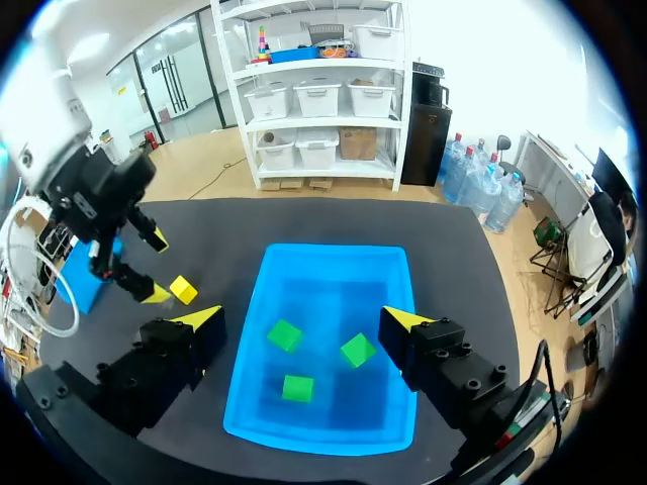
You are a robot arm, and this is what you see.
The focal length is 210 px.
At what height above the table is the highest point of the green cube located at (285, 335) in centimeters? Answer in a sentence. The top of the green cube located at (285, 335) is 3.5 centimetres above the table.
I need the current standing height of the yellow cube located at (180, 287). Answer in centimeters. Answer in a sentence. In this pose, the height of the yellow cube located at (180, 287) is 2.9 centimetres.
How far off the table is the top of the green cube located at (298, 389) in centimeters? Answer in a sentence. Measured up from the table, the highest point of the green cube located at (298, 389) is at 3.6 centimetres.
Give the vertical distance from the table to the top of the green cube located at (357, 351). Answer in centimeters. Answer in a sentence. The top of the green cube located at (357, 351) is 3.7 centimetres above the table.
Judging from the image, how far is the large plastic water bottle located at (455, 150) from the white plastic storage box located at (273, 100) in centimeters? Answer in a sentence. The distance of the large plastic water bottle located at (455, 150) from the white plastic storage box located at (273, 100) is about 131.6 centimetres.
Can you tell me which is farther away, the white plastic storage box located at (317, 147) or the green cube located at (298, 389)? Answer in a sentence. Comparing the green cube located at (298, 389) and the white plastic storage box located at (317, 147), the more distant object is the white plastic storage box.
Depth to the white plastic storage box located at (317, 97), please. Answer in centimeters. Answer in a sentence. In this image, the depth of the white plastic storage box located at (317, 97) is roughly 112.3 centimetres.
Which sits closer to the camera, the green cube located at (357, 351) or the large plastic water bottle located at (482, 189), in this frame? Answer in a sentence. Of the green cube located at (357, 351) and the large plastic water bottle located at (482, 189), the lower depth value goes to the green cube.
